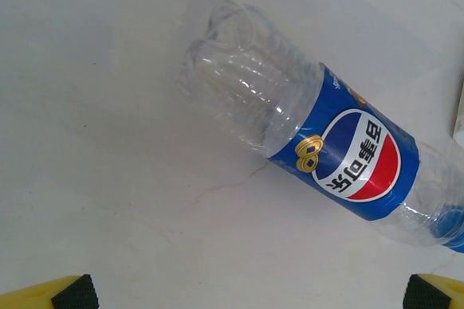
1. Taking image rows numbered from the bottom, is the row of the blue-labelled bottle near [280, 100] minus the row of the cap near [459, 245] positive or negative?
positive
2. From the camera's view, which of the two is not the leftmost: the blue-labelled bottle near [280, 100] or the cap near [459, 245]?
the cap
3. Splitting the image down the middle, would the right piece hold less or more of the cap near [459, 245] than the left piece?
more
